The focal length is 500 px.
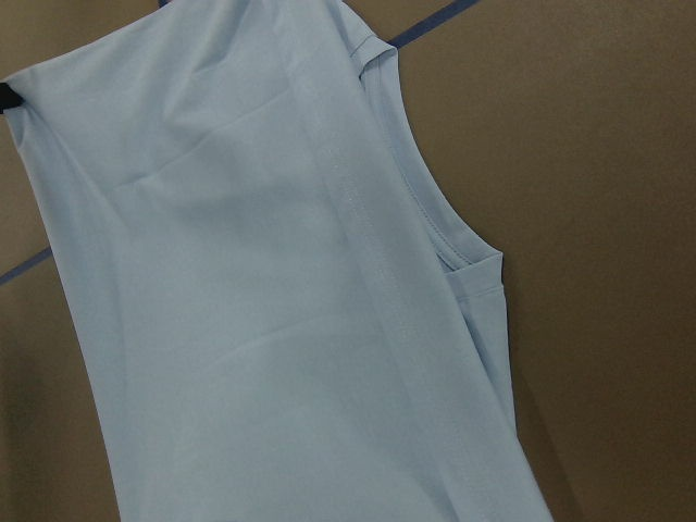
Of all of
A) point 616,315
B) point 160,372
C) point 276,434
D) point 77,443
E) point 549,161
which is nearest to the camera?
point 616,315

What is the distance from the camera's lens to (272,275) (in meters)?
0.361

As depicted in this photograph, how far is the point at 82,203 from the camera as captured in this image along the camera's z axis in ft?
1.542

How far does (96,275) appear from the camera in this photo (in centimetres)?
44.9

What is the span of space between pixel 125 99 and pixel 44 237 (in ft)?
0.528

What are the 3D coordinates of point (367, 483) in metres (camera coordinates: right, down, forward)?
(0.011, 0.136, 0.306)

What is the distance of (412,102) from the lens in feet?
1.095

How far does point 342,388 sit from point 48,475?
0.997 ft

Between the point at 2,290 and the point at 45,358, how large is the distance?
10.6 cm

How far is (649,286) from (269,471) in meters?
0.256

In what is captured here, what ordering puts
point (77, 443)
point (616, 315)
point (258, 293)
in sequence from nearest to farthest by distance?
1. point (616, 315)
2. point (258, 293)
3. point (77, 443)

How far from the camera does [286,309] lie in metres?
0.351

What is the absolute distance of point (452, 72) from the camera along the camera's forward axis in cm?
32.4

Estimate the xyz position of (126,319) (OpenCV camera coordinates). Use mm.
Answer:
(-188, 50, 424)

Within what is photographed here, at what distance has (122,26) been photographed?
49.5 cm

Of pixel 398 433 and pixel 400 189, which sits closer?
pixel 398 433

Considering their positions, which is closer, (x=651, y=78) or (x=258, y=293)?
(x=651, y=78)

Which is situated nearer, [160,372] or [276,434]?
[276,434]

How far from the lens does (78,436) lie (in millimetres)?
430

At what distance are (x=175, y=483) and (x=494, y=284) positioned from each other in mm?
272

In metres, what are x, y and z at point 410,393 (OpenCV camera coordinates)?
(0.037, 0.080, 0.302)

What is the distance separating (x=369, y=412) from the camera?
0.314m

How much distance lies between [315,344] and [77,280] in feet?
0.854
